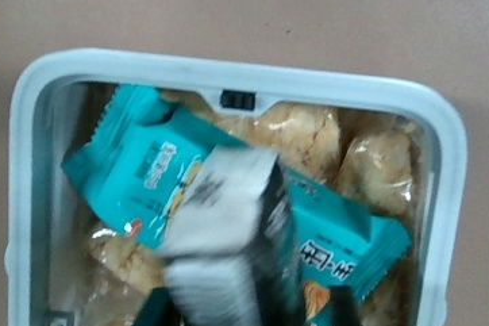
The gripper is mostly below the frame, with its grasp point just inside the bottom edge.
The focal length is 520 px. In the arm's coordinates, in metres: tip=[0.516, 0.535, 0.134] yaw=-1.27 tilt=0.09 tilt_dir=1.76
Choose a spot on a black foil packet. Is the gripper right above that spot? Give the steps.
Black foil packet: at (235, 256)
Where the gripper would land: (251, 311)
Gap right in the picture ≈ 0.001 m
Gap up in the picture ≈ 0.031 m
Picture right, in the arm's axes = (cos(yaw), sin(yaw)) = (cos(-1.27), sin(-1.27)) = (0.296, -0.955)
Picture up, in the arm's axes = (-sin(yaw), cos(yaw)) = (0.955, 0.296)
Move = gap right × picture right + gap up × picture up = 0.001 × (0.296, -0.955) + 0.031 × (0.955, 0.296) = (0.030, 0.008) m
New position = tip + move = (0.516, 0.535) + (0.030, 0.008) = (0.546, 0.543) m
Distance to move = √(0.030² + 0.008²) = 0.031 m
Lined up (within 0.02 m)? 0.031 ≥ 0.02, so no
